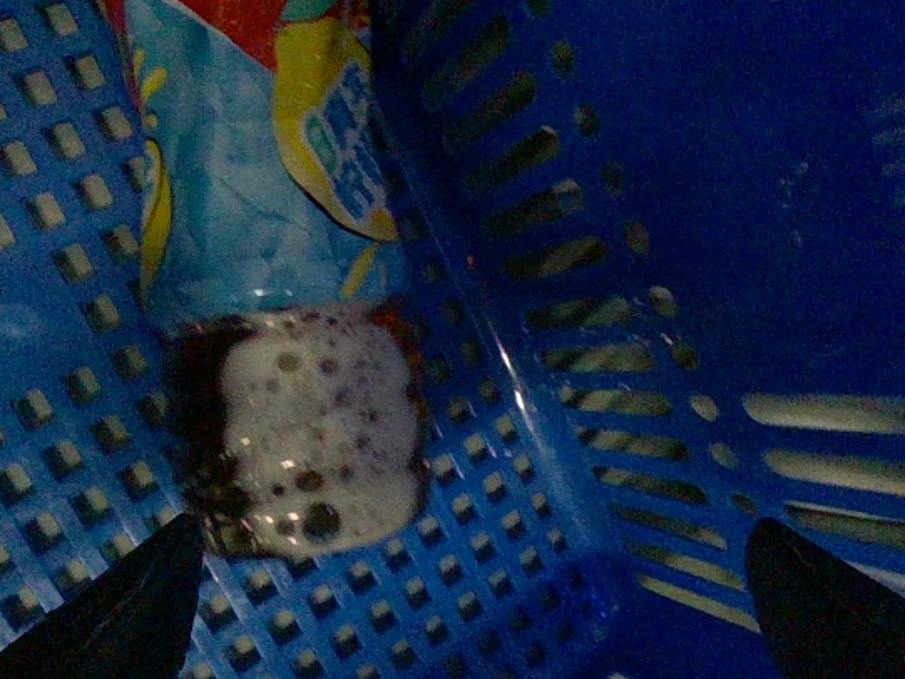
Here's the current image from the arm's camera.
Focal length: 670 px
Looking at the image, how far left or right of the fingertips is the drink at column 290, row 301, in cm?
3.3 centimetres to the left
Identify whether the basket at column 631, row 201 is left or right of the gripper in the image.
right
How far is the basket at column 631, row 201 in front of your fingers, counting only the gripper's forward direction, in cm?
7.7 centimetres
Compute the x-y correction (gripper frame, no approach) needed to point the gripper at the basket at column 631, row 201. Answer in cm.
4.1 centimetres to the right, 3.2 centimetres up
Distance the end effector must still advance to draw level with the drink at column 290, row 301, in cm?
5.2 centimetres
